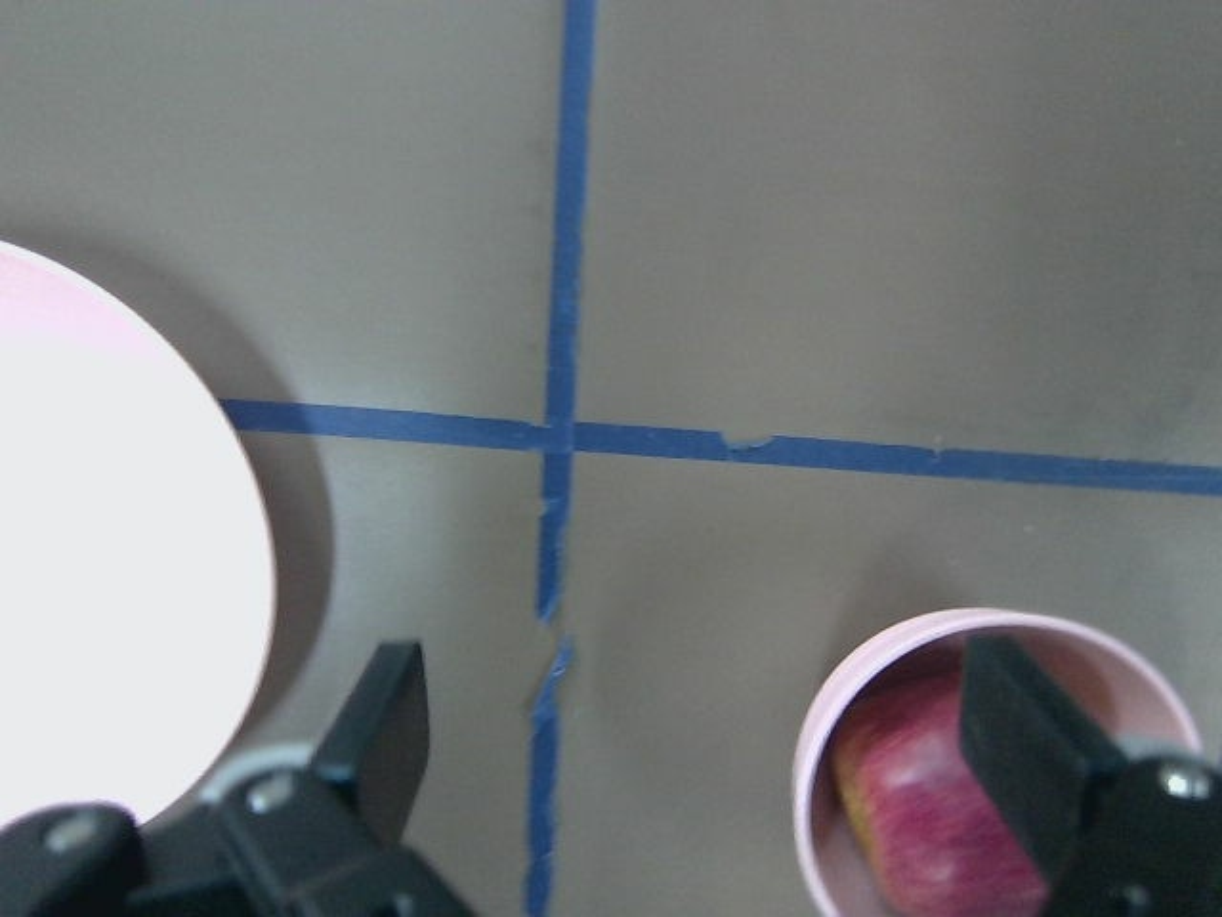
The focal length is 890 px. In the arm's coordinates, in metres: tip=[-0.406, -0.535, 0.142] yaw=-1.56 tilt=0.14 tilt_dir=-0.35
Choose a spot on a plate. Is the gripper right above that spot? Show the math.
Plate: pixel (138, 568)
Where the gripper would land: (650, 538)
Gap right in the picture ≈ -0.166 m
Gap up in the picture ≈ -0.005 m
Picture right, in the arm's axes = (cos(yaw), sin(yaw)) = (cos(-1.56), sin(-1.56)) = (0.011, -1.000)
Picture up, in the arm's axes = (-sin(yaw), cos(yaw)) = (1.000, 0.011)
Move = gap right × picture right + gap up × picture up = -0.166 × (0.011, -1.000) + (-0.005) × (1.000, 0.011) = (-0.007, 0.166) m
Goal = tip + move = (-0.406, -0.535) + (-0.007, 0.166) = (-0.413, -0.369) m
Length of the move = √((-0.007)² + 0.166²) = 0.166 m
Lined up (within 0.02 m)? 0.166 ≥ 0.02, so no
